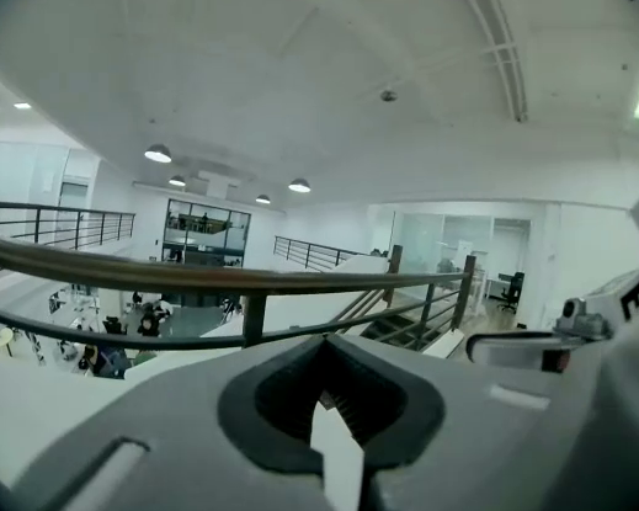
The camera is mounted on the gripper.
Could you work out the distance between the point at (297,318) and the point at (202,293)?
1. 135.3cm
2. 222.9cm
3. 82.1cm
2.

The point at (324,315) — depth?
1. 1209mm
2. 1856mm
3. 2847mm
3.

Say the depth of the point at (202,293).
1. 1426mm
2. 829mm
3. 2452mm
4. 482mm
4.

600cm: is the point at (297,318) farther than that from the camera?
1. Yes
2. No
2.

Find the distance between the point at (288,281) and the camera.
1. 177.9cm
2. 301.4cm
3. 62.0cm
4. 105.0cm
3.

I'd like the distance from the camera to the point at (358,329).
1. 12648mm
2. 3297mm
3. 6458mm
2.

